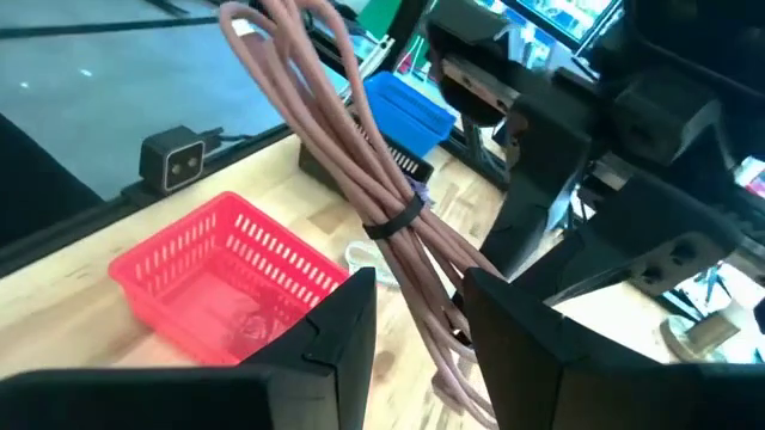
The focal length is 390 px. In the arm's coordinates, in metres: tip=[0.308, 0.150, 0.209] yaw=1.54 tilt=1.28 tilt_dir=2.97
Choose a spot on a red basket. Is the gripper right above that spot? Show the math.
Red basket: pixel (221, 280)
Going straight down, the gripper lands: below the picture
Gap right in the picture: about -0.065 m
Gap up in the picture: about 0.144 m
Picture right, in the arm's axes = (cos(yaw), sin(yaw)) = (cos(1.54), sin(1.54)) = (0.031, 1.000)
Picture up, in the arm's axes = (-sin(yaw), cos(yaw)) = (-1.000, 0.031)
Move = gap right * picture right + gap up * picture up = -0.065 * (0.031, 1.000) + 0.144 * (-1.000, 0.031) = (-0.146, -0.061) m
Goal = tip + move = (0.308, 0.150) + (-0.146, -0.061) = (0.162, 0.089) m
Length of the move = sqrt((-0.146)^2 + (-0.061)^2) = 0.158 m
Lined up (within 0.02 m)? 0.158 >= 0.02, so no
